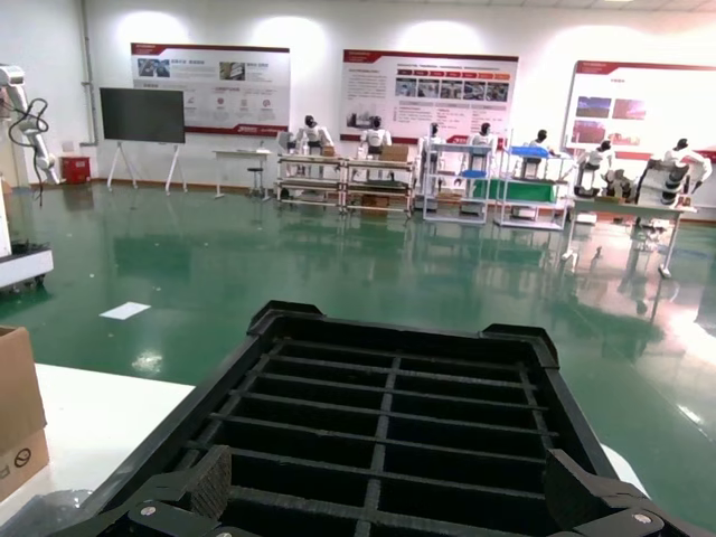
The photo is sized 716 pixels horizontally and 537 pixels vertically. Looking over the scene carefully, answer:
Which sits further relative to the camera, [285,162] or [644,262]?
[285,162]

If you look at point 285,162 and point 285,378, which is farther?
point 285,162

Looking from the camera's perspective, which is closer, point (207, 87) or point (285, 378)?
point (285, 378)

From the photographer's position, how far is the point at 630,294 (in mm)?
3372

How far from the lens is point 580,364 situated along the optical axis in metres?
2.300

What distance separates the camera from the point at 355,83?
228.08 inches

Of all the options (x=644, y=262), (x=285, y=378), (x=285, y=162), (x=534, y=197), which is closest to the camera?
(x=285, y=378)

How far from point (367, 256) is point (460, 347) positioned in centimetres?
345.3

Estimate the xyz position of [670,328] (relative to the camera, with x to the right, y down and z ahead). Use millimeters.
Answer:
(1999, 367, 2795)

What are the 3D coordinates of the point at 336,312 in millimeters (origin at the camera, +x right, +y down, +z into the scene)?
(-149, 254, 2714)

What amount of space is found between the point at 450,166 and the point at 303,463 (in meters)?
5.605

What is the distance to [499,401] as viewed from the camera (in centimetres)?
44.0

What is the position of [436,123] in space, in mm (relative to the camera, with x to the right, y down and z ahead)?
(1019, -1970, 5831)

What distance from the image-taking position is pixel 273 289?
308.5cm

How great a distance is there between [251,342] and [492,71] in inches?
237.28

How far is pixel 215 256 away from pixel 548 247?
11.025 feet

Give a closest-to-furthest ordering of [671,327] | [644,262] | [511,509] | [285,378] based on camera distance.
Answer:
[511,509], [285,378], [671,327], [644,262]

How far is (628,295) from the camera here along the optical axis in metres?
3.369

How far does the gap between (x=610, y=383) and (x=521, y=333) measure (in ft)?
6.486

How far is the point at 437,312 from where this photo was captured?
9.231 feet

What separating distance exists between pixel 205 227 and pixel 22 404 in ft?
14.415

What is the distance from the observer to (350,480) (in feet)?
1.059

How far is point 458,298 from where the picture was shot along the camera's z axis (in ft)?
10.119
